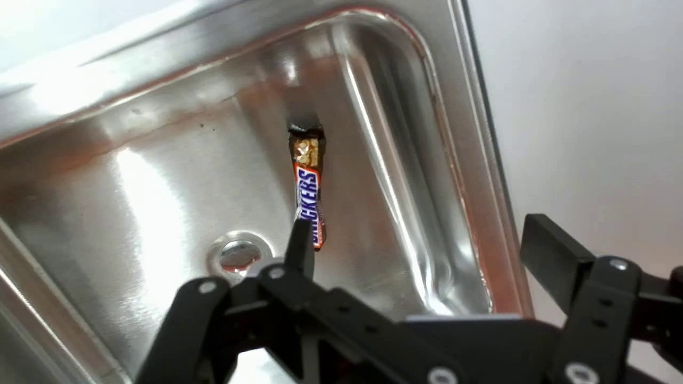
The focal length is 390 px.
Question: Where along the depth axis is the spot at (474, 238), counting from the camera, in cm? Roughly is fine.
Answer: I'd estimate 31 cm.

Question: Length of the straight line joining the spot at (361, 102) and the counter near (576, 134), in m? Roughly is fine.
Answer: About 0.17 m, straight-line.

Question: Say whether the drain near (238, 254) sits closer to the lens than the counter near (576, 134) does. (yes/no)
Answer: No.

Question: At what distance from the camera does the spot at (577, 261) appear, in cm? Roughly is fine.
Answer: 12 cm from the camera.

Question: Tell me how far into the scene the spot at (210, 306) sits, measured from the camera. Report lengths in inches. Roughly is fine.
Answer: Somewhere near 4 in.

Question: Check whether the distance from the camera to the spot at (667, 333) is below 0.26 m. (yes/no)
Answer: Yes.

